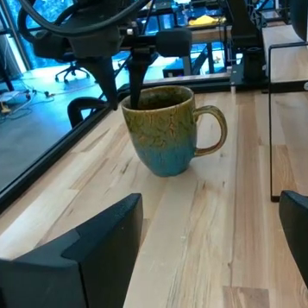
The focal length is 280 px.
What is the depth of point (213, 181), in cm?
40.0
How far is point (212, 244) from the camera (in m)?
0.301
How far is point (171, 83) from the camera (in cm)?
82.0
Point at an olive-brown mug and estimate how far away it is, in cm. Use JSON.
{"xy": [165, 130], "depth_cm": 36.8}
